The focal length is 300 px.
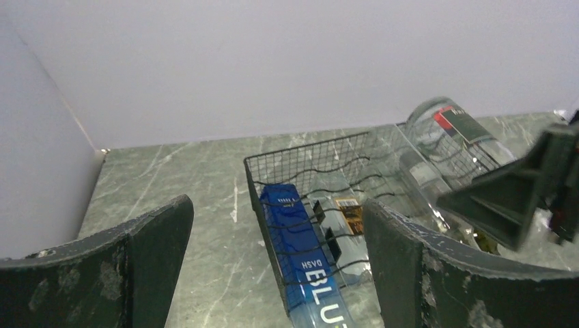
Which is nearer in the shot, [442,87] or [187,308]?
[187,308]

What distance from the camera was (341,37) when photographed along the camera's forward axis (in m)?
0.55

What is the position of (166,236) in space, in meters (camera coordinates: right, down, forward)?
(-0.048, 0.028, 0.115)

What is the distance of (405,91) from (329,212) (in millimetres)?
364

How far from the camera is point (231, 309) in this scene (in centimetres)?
44.2

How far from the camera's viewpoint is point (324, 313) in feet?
1.20

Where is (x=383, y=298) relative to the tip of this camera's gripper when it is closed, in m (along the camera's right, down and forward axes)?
(0.044, 0.036, -0.032)

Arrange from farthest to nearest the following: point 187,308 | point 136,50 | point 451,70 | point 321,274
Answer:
point 451,70, point 136,50, point 187,308, point 321,274

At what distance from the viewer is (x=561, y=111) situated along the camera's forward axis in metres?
0.77

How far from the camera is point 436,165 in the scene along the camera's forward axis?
43.2 cm

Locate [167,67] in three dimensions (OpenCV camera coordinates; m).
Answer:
(-0.227, -0.184, 0.549)

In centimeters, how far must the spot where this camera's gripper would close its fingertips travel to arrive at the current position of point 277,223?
31.1

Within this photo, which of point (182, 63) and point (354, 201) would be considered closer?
point (354, 201)

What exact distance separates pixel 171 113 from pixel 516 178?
59.4cm

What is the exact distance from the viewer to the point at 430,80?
64.8cm

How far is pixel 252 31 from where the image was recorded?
0.52m

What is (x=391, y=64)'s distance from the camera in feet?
1.98

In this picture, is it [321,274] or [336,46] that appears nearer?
[321,274]

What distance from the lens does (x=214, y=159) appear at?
642 millimetres

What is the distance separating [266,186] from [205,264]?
0.17 meters

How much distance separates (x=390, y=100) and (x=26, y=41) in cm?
69.7

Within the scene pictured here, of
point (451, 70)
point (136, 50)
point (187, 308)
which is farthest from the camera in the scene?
point (451, 70)

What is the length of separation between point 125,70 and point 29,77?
5.75 inches

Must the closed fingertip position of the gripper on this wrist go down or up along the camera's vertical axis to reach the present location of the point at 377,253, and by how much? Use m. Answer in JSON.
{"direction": "down", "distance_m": 0.020}

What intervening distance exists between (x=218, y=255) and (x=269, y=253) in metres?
0.09

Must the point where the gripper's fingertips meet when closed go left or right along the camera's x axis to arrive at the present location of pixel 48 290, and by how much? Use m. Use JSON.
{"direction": "left", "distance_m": 0.041}

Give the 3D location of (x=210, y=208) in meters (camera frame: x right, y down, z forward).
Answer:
(-0.148, 0.081, 0.559)
